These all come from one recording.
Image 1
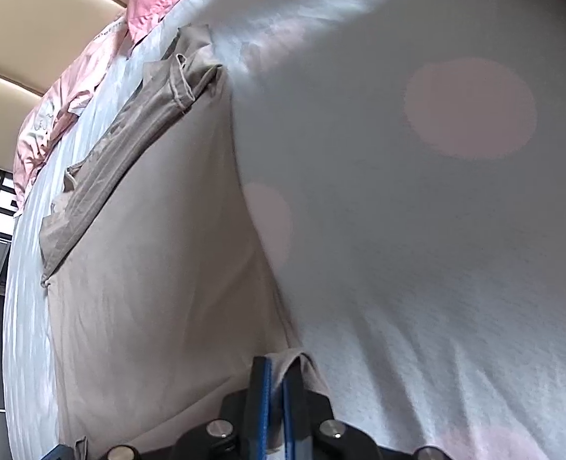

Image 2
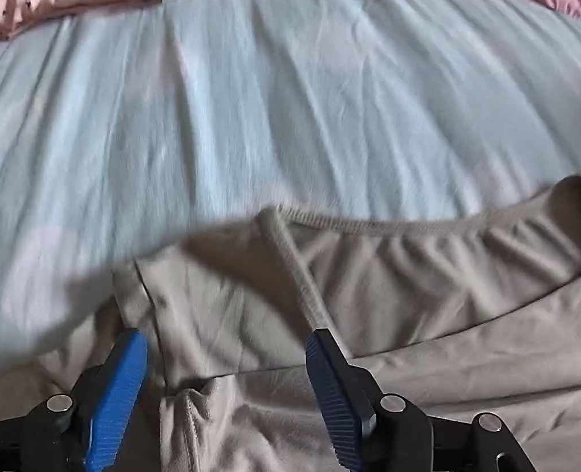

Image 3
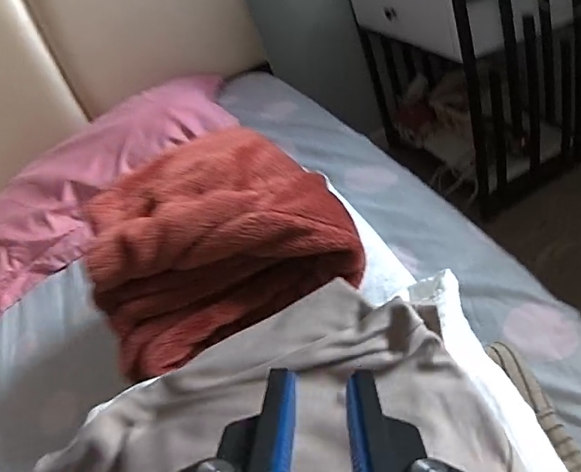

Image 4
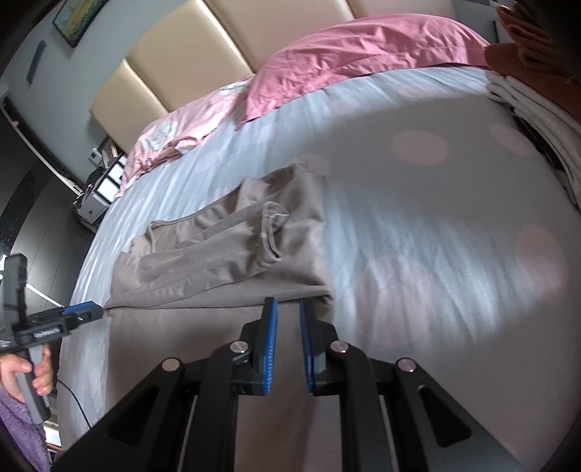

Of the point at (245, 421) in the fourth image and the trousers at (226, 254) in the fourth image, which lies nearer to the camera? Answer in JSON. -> {"value": "point at (245, 421) in the fourth image"}
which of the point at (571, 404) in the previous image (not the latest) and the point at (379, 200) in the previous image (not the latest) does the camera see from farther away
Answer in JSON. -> {"value": "point at (379, 200) in the previous image (not the latest)"}
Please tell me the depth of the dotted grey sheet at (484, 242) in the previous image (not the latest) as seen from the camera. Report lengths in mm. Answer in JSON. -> {"value_mm": 486}
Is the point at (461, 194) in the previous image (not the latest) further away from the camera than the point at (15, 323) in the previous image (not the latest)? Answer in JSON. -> {"value": true}
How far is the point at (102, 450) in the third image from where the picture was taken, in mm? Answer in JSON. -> {"value_mm": 217}
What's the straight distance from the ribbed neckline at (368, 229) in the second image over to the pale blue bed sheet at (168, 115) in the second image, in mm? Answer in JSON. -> {"value_mm": 154}
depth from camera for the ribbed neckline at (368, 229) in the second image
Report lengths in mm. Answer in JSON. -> {"value_mm": 184}
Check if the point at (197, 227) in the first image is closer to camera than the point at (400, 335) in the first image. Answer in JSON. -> {"value": false}
